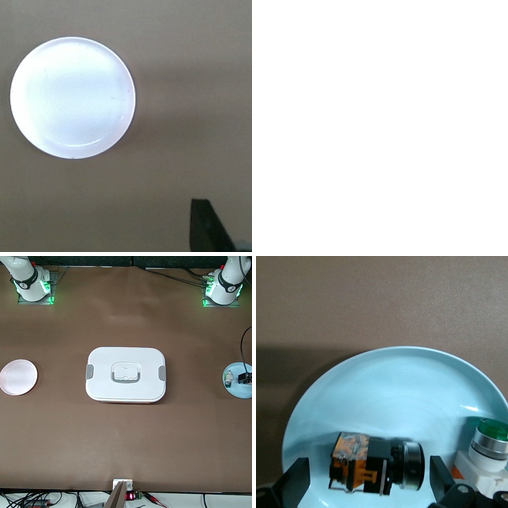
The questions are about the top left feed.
> Set the gripper width for the pink plate at x=72, y=96: how wide is it, in cm? Number only.
18.7
> Depth of the pink plate at x=72, y=96 from the viewer, in cm? Number only.
55.3
